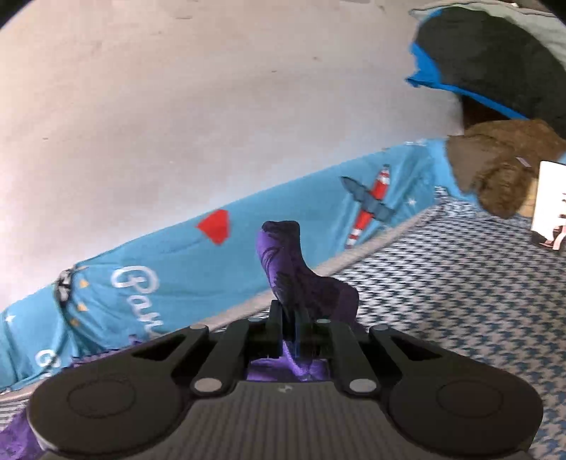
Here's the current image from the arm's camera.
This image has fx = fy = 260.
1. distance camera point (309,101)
559 mm
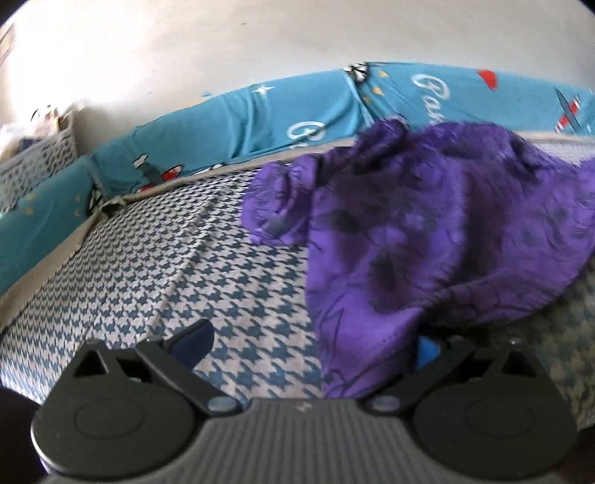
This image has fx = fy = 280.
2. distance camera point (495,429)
41 mm
